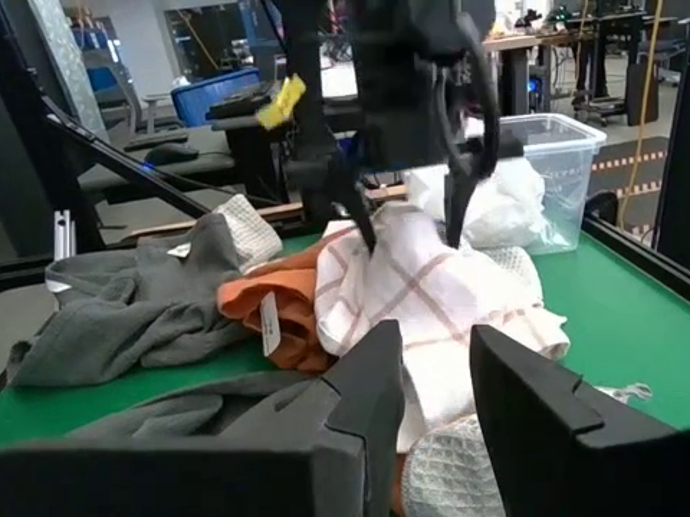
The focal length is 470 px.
range to the spot at pixel (174,279) (mm) ... 605
depth offset the spot at pixel (607,259) relative to the spot at pixel (643,407) (mm) ... 210
the spot at pixel (531,477) depth from viewpoint (mm) ... 69
the spot at pixel (482,374) distance from viewpoint (mm) ... 91
the spot at pixel (312,431) depth estimate (mm) ... 60
lens-to-spot at pixel (148,233) distance (mm) ... 853
distance the spot at pixel (148,233) to the spot at pixel (482,374) (mm) ... 848
line length the spot at pixel (643,407) to the spot at pixel (531,477) (mm) ... 351
